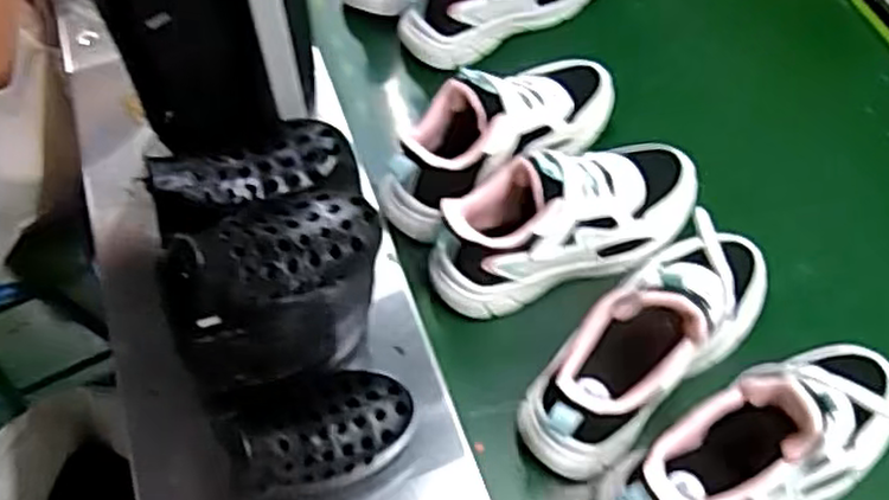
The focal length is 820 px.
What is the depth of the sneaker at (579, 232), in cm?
66.4
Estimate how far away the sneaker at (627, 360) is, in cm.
60.1
